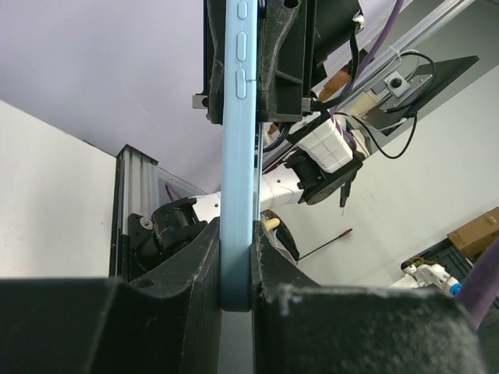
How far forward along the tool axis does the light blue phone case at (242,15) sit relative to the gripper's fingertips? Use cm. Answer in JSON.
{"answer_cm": 4.4}
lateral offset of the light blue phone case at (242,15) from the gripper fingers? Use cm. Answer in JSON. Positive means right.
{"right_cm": 0.2}
